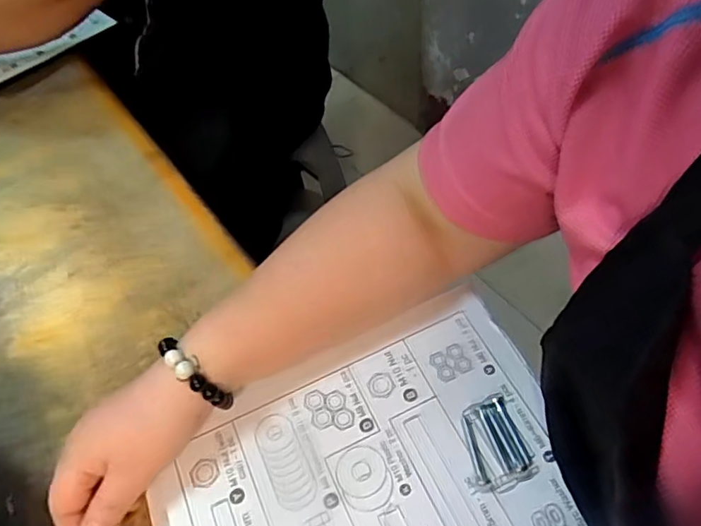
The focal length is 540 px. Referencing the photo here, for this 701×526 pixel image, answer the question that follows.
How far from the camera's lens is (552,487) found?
1.024ft

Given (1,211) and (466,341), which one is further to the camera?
(1,211)

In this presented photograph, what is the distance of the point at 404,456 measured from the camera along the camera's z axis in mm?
331

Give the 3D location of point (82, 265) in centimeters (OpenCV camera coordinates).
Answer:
(-23.9, 0.2, 48.9)

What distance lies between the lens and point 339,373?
0.36 m

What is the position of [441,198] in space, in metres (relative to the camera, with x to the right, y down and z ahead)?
(0.053, -0.037, 0.314)

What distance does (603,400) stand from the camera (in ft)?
0.79

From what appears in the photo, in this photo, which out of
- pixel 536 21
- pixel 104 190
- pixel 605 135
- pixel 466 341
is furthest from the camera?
pixel 104 190

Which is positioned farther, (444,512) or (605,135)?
(444,512)

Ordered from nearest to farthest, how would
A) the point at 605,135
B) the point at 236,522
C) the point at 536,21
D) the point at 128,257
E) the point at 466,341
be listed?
1. the point at 605,135
2. the point at 536,21
3. the point at 236,522
4. the point at 466,341
5. the point at 128,257

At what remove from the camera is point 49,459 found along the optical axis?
385 mm

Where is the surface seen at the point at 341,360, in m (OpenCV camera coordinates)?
(-0.006, 0.066, 0.367)

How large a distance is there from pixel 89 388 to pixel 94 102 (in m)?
0.39

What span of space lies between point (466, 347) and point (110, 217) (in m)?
0.36

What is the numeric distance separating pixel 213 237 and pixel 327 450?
22.8 cm

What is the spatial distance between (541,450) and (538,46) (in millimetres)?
226

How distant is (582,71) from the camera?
0.701 feet

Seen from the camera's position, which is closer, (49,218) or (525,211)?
(525,211)

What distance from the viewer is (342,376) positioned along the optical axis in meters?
0.36

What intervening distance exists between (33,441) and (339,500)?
236 mm

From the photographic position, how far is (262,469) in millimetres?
333

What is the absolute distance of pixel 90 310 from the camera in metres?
0.46

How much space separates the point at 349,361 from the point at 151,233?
9.71 inches
